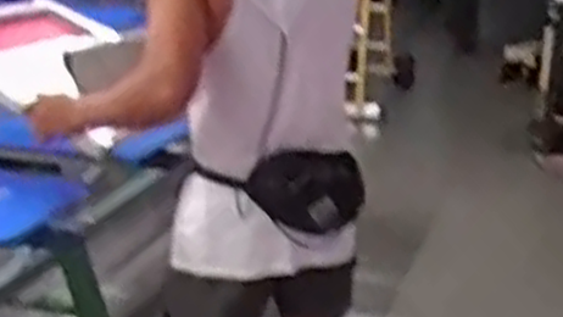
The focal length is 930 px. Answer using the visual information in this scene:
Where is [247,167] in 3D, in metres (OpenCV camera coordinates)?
(-0.063, 0.017, 1.749)

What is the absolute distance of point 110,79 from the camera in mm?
1747

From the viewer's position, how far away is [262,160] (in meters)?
1.731

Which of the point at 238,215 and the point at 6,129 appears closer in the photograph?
the point at 238,215

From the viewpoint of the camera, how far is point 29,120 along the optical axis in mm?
2061

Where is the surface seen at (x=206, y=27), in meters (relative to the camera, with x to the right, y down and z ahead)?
(-0.136, -0.238, 1.707)

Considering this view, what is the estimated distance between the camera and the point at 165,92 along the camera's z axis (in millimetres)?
1802

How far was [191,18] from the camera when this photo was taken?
5.445 feet

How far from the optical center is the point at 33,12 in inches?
100.39

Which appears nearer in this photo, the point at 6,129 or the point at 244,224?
the point at 244,224

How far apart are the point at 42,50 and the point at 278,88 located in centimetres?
64.3

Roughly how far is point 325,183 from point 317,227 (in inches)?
3.77

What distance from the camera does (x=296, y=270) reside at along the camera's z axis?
5.965 ft

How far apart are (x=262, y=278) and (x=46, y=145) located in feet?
2.109

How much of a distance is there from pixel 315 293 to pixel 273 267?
130 millimetres

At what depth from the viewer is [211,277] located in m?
1.835

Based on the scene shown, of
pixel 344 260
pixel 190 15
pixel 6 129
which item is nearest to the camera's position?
pixel 190 15

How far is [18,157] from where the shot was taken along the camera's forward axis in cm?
238.7

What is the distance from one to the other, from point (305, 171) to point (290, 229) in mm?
131

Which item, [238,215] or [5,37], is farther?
[5,37]

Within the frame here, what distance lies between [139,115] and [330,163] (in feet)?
1.246

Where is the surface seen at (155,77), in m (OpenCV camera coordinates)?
(-0.234, -0.150, 1.740)

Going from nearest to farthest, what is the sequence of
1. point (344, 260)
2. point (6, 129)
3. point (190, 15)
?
point (190, 15) < point (344, 260) < point (6, 129)
